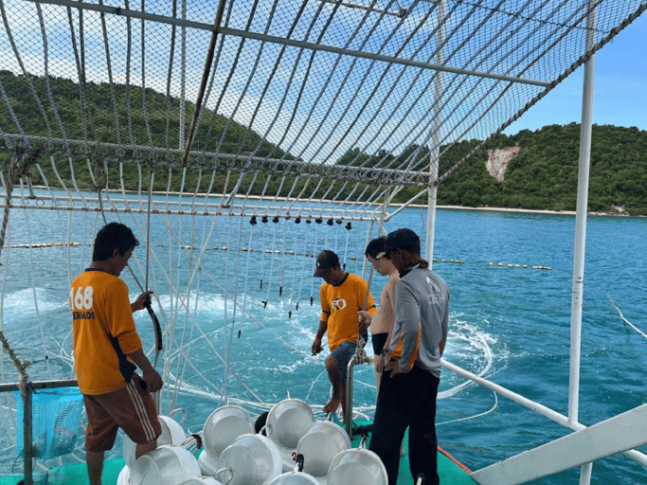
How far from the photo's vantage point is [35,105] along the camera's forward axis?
255 centimetres

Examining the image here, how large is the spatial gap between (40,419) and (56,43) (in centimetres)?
185

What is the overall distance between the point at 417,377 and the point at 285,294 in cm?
1309

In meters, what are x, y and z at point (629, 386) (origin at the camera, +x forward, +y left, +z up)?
(10.61, -6.09, -2.87)

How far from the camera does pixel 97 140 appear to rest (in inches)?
109

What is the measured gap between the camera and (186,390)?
770 centimetres

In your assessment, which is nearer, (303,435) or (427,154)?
(303,435)

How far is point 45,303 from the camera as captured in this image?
13.0 m

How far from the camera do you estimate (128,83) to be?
2.56 m

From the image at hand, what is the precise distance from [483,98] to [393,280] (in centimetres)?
122

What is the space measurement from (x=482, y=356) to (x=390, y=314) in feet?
30.4

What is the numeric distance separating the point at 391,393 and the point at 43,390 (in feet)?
5.95

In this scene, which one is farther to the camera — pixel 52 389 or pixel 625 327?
pixel 625 327

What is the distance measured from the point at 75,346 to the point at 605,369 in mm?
12096

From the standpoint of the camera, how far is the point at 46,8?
214 cm

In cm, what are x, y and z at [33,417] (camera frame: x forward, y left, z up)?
(276, 151, -91)

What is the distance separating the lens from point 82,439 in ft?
20.3

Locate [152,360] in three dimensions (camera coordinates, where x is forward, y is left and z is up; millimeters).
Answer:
(8504, 2746, -1889)

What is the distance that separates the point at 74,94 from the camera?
8.37 ft

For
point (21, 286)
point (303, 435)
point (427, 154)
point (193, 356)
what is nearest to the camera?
point (303, 435)

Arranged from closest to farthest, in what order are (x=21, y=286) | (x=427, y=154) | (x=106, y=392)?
1. (x=106, y=392)
2. (x=427, y=154)
3. (x=21, y=286)

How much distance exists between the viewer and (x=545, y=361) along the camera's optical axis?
1172cm
